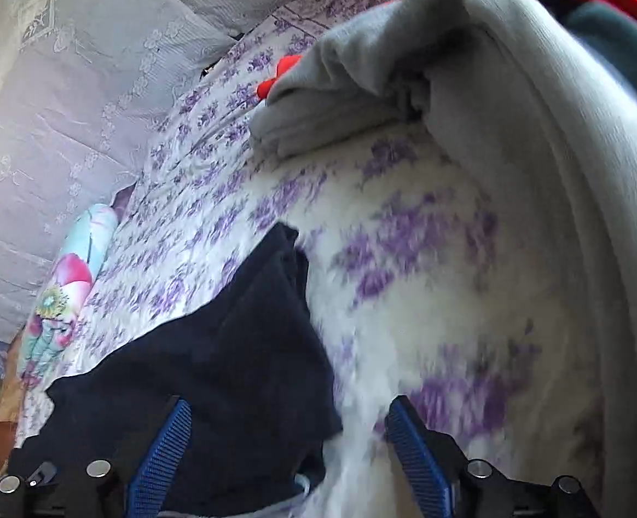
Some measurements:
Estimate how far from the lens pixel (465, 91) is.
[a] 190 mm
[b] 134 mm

[b]

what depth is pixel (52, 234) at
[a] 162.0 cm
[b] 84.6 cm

[b]

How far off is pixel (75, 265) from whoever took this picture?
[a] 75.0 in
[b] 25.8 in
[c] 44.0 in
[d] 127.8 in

[b]

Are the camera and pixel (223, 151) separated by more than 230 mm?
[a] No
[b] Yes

[b]

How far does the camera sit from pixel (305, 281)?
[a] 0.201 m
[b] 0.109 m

[a]

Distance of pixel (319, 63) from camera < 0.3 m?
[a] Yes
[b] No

[a]

